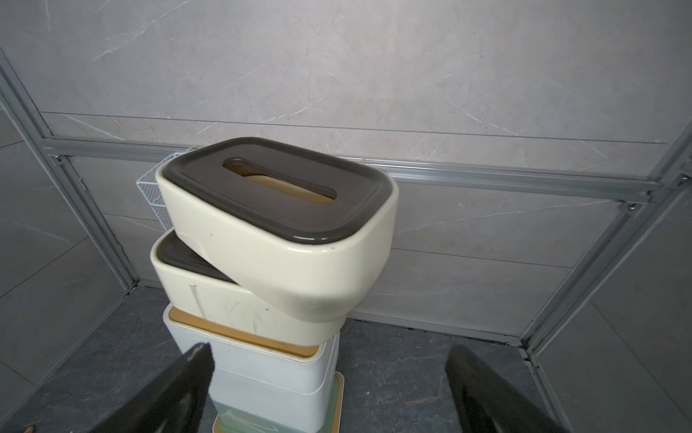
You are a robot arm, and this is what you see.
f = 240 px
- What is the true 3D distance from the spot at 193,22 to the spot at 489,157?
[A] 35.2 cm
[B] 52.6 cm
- B
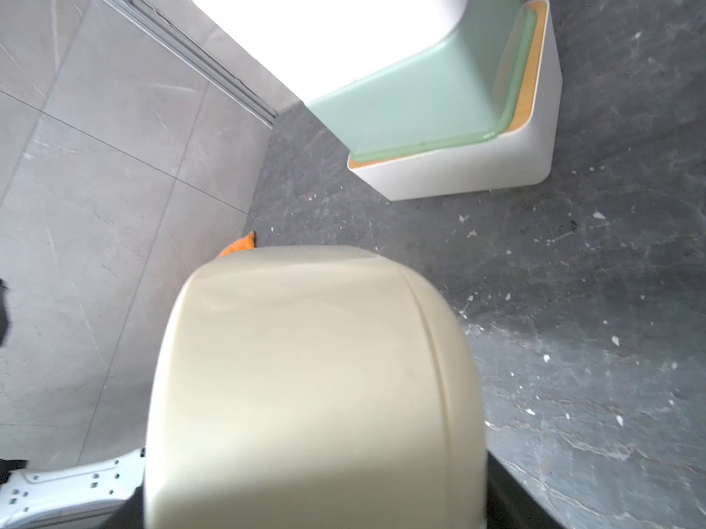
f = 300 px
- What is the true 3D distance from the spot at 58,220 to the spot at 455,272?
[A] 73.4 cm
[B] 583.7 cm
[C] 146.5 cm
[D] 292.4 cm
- A
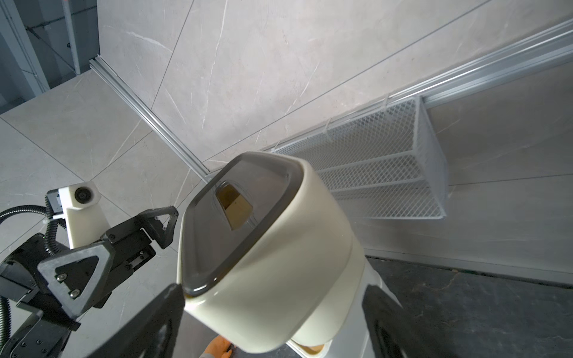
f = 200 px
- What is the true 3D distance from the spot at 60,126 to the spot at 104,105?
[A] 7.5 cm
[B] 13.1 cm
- B
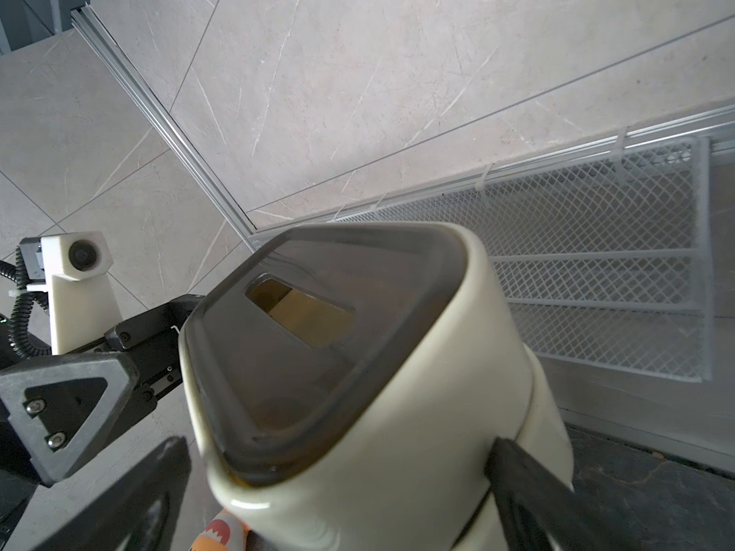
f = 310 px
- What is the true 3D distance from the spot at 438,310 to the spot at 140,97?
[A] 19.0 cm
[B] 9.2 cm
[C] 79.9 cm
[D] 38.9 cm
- C
